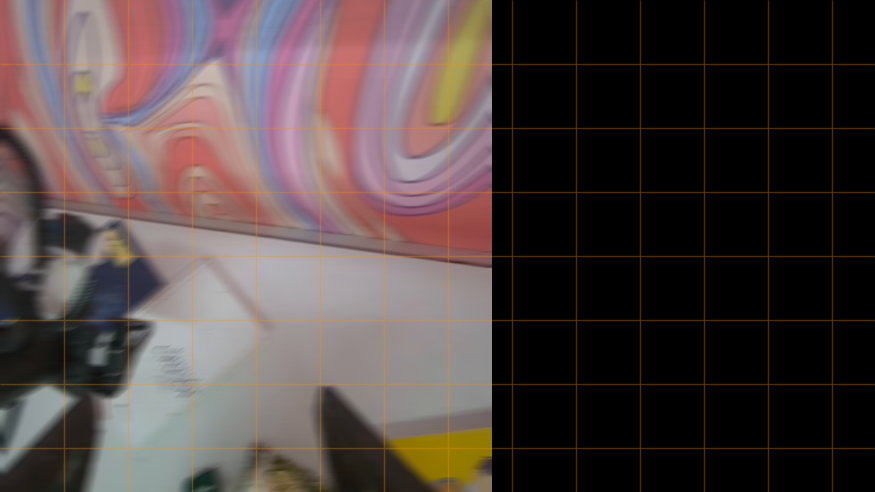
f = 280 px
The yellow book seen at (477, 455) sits two hundred eighty-two millimetres from the camera.
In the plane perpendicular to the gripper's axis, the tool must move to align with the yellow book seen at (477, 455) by two hundred seventy-two millimetres right and two hundred seventeen millimetres down.
